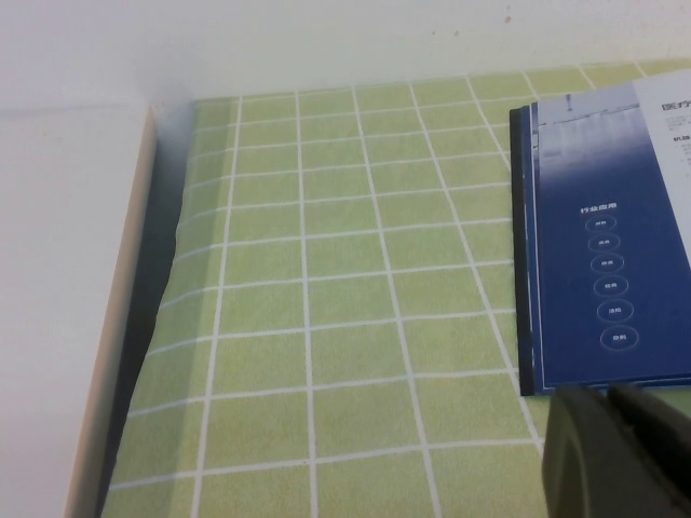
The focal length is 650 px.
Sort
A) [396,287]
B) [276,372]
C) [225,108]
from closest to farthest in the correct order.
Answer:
[276,372] → [396,287] → [225,108]

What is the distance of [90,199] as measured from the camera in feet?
1.733

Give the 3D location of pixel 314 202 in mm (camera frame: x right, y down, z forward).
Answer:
(-21, -51, 506)

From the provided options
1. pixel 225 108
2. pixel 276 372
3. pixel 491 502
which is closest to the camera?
pixel 491 502

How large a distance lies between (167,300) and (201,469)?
0.465 feet

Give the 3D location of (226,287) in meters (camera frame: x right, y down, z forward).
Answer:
(-0.077, 0.013, 0.431)

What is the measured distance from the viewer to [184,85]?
25.45 inches

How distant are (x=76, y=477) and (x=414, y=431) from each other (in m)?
0.174

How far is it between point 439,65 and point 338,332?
376 mm

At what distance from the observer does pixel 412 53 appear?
25.56 inches

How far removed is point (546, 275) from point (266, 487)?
21.8 centimetres

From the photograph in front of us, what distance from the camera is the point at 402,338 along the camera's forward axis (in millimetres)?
387

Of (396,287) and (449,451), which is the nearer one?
(449,451)

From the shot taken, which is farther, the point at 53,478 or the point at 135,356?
the point at 135,356

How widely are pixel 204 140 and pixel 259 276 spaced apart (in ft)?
0.690

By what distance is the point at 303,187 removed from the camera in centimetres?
52.4

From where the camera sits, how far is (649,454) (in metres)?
0.087

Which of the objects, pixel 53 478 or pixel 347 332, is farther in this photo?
pixel 347 332

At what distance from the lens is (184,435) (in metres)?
0.340

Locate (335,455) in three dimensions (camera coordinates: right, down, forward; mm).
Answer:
(-3, 94, 325)

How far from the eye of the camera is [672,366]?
0.347 metres

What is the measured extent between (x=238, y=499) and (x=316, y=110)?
1.360 feet

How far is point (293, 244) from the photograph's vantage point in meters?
0.465
